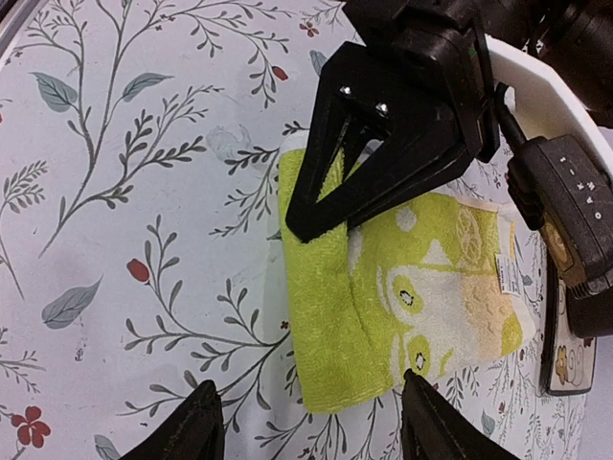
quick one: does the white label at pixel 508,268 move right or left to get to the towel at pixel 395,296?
left
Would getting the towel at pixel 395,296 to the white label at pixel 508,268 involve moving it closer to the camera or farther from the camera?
farther
